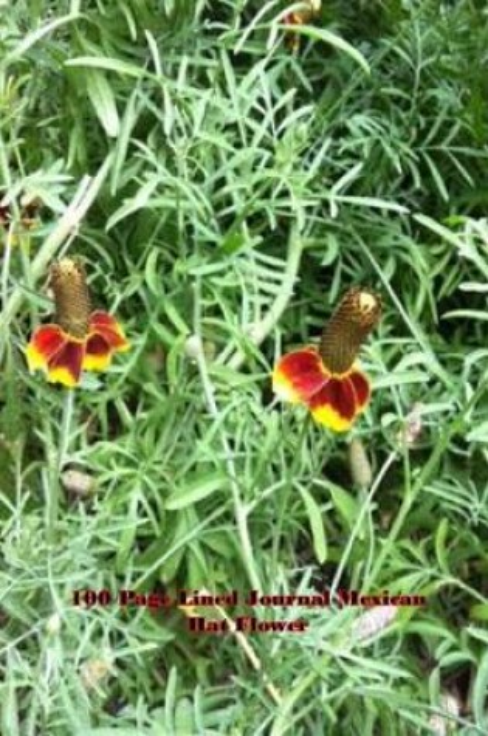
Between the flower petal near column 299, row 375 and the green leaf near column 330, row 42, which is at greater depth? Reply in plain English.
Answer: I'd go with the green leaf.
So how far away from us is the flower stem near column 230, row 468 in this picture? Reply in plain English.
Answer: Somewhere near 71.8 cm.
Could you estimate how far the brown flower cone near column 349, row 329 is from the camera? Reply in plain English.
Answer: About 67.2 cm from the camera.
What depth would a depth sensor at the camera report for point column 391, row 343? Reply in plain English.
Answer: Around 77.3 cm.
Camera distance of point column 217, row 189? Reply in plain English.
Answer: The depth is 78.9 cm.
